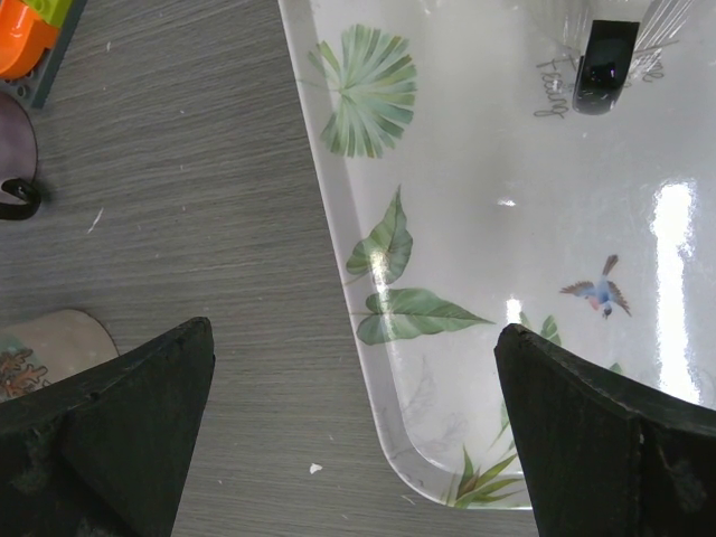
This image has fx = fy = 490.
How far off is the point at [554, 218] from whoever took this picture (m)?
0.241 m.

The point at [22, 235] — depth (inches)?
15.4 in.

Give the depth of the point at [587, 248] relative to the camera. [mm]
237 mm.

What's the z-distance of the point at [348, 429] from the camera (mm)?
308 mm.

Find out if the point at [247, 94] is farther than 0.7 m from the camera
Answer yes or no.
No.

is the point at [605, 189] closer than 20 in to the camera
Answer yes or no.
Yes.

